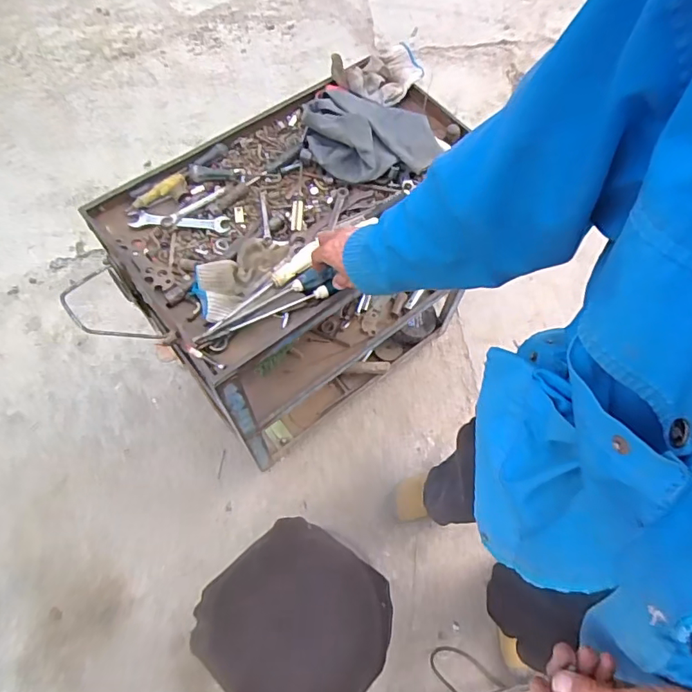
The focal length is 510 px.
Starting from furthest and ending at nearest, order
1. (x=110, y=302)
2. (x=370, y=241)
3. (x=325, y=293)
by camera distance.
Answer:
(x=110, y=302), (x=325, y=293), (x=370, y=241)

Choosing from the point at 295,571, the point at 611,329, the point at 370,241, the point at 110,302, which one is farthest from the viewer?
the point at 110,302

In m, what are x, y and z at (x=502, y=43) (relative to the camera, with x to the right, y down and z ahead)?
(0.621, -1.200, 2.003)

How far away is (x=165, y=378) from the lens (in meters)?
1.529

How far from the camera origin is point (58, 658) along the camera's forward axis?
4.220 ft

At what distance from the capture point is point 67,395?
1.558 m

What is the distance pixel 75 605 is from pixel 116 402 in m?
0.547

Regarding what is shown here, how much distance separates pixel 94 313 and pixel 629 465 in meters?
1.693

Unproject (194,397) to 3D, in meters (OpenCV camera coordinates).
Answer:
(-0.448, 0.153, 1.493)

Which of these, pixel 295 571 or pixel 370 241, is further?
pixel 295 571

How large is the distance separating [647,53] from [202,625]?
0.962 metres

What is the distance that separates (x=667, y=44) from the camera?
217 millimetres

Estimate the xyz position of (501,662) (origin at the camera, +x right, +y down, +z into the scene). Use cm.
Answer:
(37.6, 76.7, 122.3)

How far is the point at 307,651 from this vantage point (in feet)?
2.768

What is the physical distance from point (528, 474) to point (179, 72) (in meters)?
2.167

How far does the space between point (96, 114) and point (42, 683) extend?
1.928 meters

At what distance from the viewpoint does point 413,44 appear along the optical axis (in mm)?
1975

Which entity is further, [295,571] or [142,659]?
[142,659]

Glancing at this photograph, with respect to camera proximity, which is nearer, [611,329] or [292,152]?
[611,329]

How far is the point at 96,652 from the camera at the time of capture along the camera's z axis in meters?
1.295

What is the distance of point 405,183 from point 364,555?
927 mm

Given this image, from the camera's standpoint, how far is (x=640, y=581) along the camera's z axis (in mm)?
284

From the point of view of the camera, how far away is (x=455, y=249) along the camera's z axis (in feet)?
1.716
